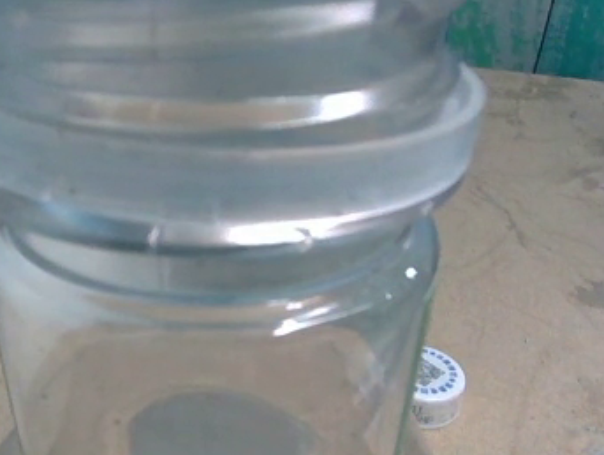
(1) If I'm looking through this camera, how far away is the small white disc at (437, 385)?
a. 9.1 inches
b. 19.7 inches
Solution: a
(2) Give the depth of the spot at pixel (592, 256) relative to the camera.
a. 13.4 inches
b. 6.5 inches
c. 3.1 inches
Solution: a
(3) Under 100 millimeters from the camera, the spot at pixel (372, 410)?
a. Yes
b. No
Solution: b
